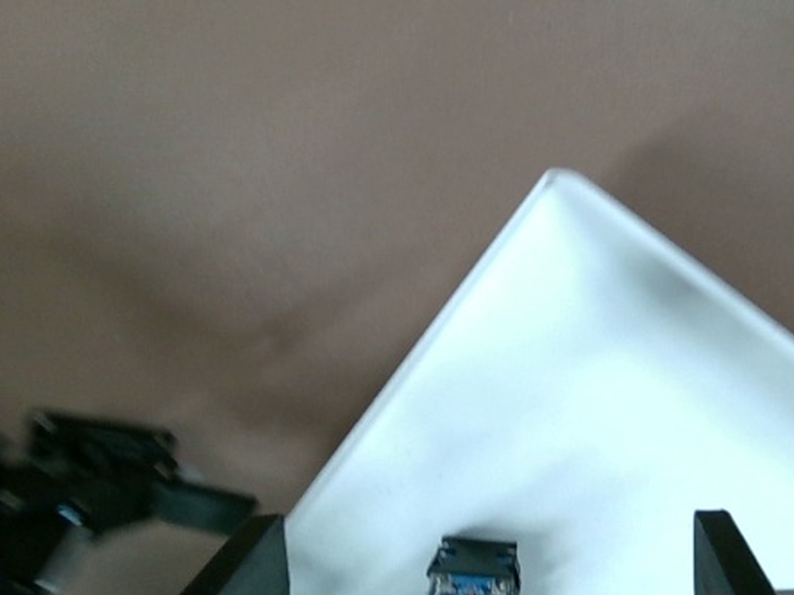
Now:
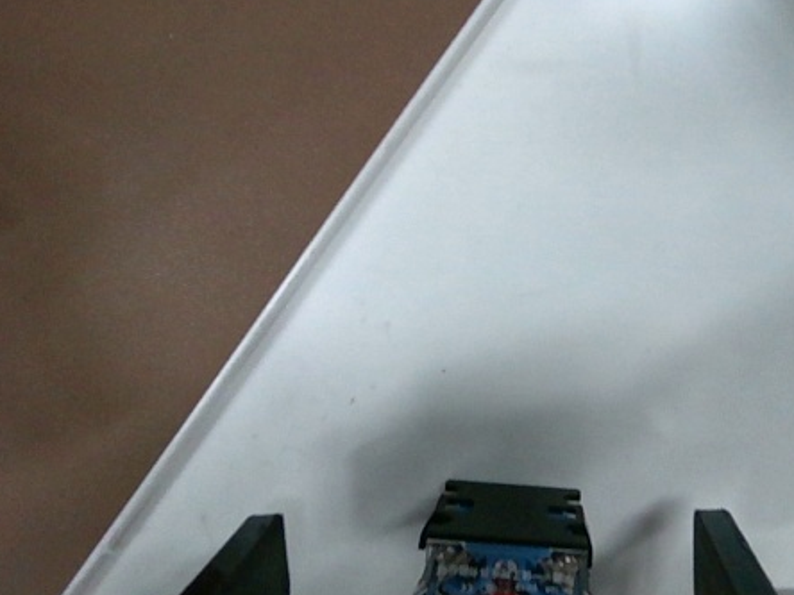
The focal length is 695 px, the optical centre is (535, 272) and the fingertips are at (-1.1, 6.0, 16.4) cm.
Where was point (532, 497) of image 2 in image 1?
[488, 548]
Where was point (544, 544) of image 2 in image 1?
[492, 575]
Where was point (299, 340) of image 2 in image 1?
[361, 459]
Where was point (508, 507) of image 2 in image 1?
[474, 554]
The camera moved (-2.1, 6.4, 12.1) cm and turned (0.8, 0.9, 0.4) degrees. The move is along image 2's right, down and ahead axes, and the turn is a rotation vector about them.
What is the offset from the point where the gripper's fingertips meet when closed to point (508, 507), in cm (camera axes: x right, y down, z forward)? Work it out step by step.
Same point in image 1: (474, 554)
Lens distortion: too large to triangulate
Depth ≈ 17.3 cm
Right of the camera = (x - centre x) · depth / focal length = (508 - 535) · 17.3 / 695 = -0.7 cm
Down from the camera = (y - centre y) · depth / focal length = (507 - 272) · 17.3 / 695 = 5.8 cm
From the fingertips = (right, down, depth) - fingertips = (-0.7, 5.8, 17.3) - (-1.1, 6.0, 16.4) = (0.4, -0.2, 0.9) cm
Is that point where the fingertips would close? maybe
